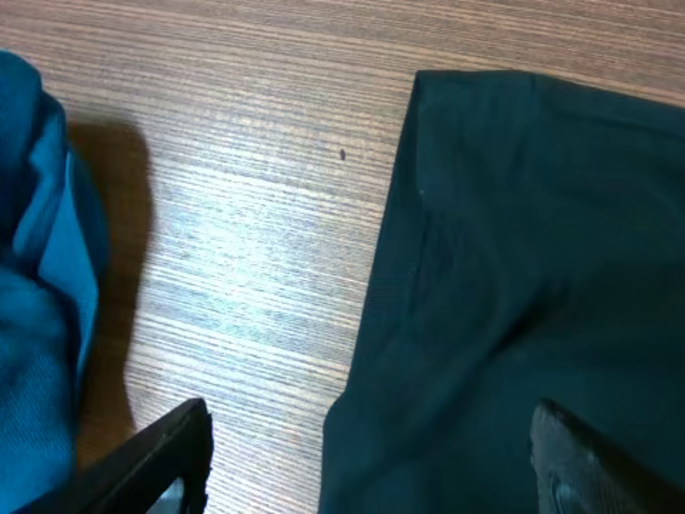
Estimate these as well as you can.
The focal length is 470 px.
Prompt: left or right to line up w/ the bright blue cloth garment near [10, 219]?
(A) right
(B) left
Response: B

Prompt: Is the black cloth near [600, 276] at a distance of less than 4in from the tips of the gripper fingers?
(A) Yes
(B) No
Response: B

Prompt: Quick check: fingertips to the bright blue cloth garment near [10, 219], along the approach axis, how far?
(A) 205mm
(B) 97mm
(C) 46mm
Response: B

